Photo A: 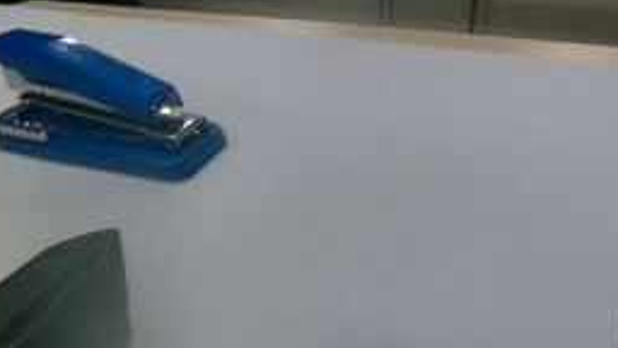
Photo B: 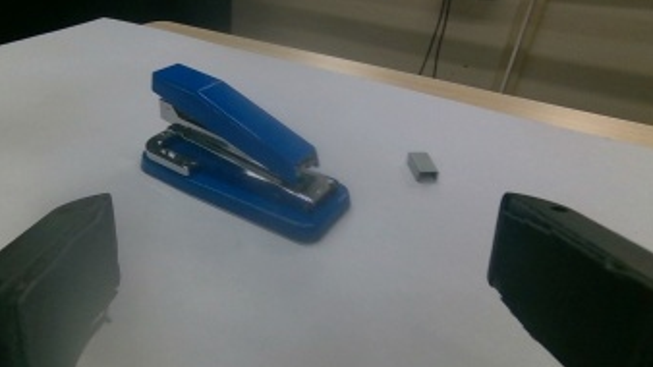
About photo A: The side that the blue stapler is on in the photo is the left.
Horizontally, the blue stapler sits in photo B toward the left.
